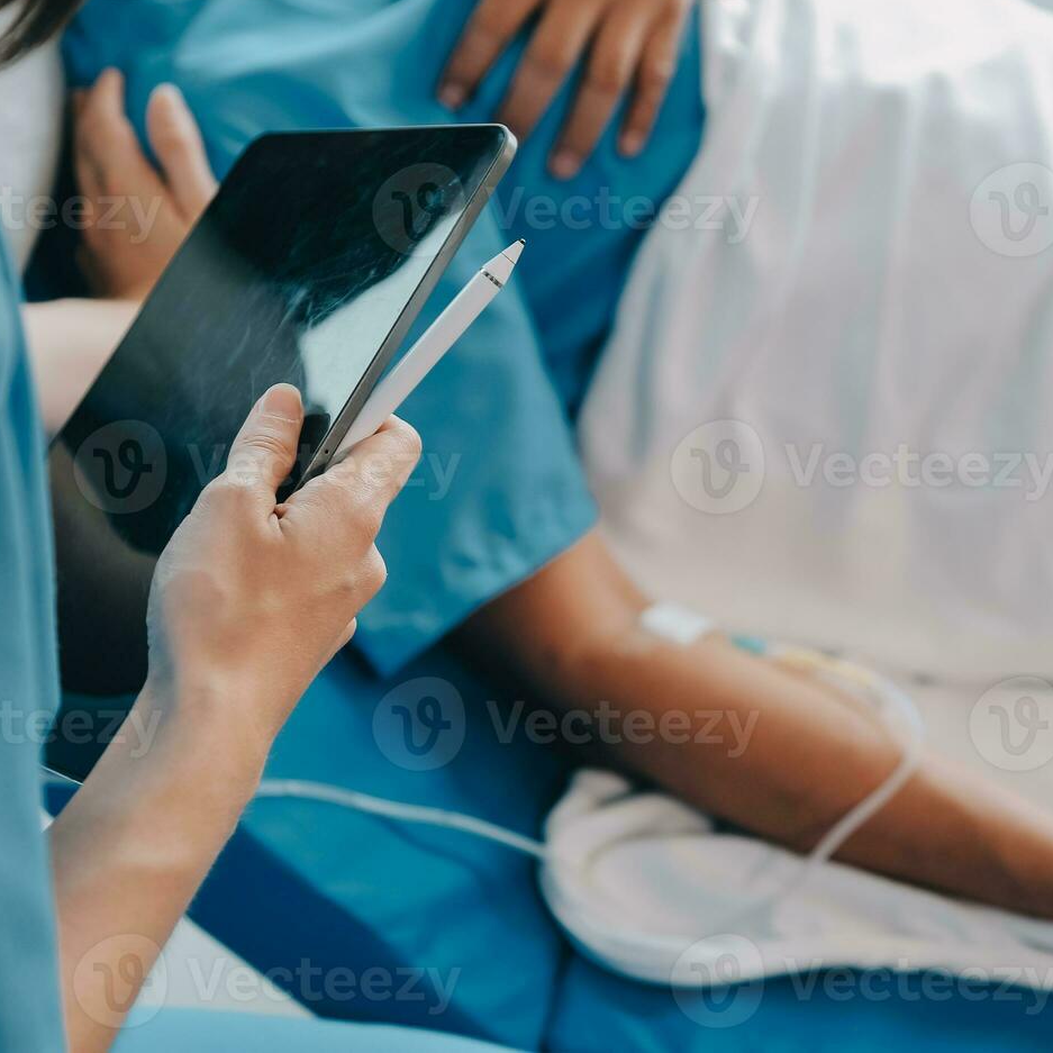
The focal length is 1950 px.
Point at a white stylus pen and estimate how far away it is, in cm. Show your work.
Location: (430, 346)
Endpoints: (332, 462), (524, 239)
Span in pixels = sqrt((524 - 332)^2 + (462 - 239)^2) = 294 px
True span ≈ 9.6 cm
Depth = focal length * true span / span in pixels = 1950 * 9.6 / 294 = 63.7 cm
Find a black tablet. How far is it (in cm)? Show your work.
Location: (237, 337)
Endpoints: (54, 763), (421, 128)
Span in pixels = sqrt((421 - 54)^2 + (763 - 128)^2) = 733 px
True span ≈ 26.3 cm
Depth = focal length * true span / span in pixels = 1950 * 26.3 / 733 = 70.0 cm
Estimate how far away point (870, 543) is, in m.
0.961
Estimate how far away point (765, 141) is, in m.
0.956
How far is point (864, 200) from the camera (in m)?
0.954
